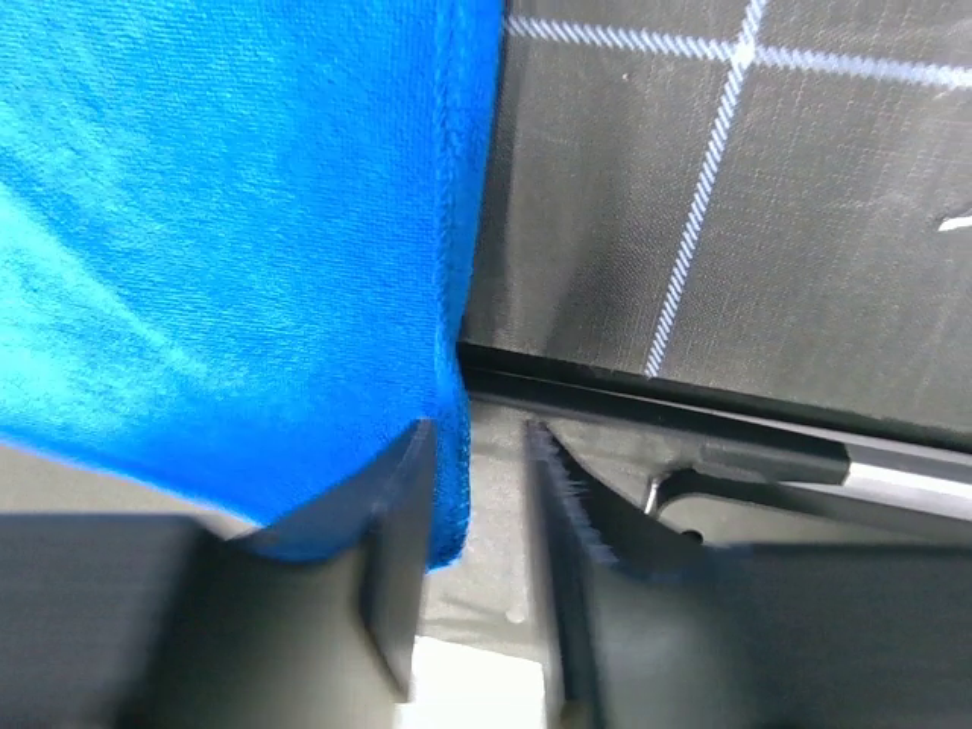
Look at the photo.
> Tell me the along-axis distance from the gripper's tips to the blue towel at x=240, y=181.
The blue towel at x=240, y=181 is 0.037 meters ahead.
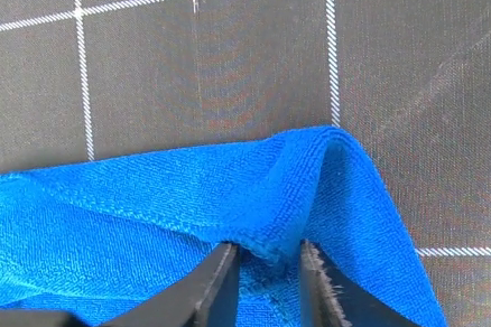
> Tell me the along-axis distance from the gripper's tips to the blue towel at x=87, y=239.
The blue towel at x=87, y=239 is 0.021 meters ahead.
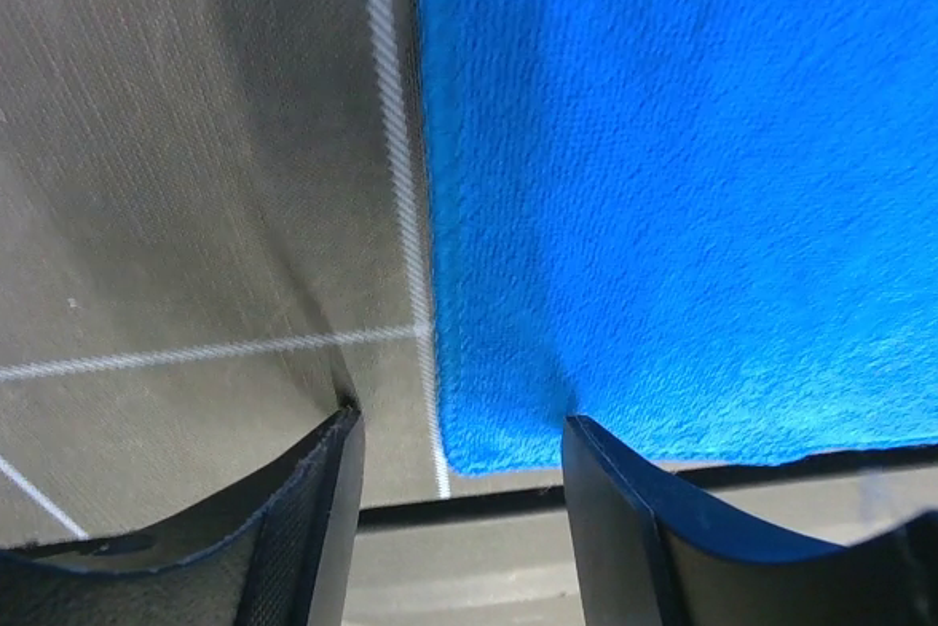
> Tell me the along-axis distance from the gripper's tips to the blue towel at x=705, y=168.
The blue towel at x=705, y=168 is 0.010 meters ahead.
